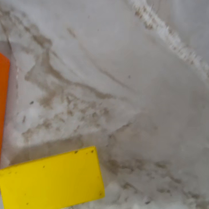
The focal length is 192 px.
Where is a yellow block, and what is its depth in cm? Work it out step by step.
Location: (50, 183)
Endpoints: (1, 195), (101, 171)
Size in pixels = √((101 − 1)² + (195 − 171)²) = 103 px
True size ≈ 6.1 cm
Distance from the camera = focal length × true size / size in pixels = 192 × 6.1 / 103 = 11.4 cm
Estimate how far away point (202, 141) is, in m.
0.138
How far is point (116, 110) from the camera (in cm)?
13.4
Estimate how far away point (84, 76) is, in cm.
13.3
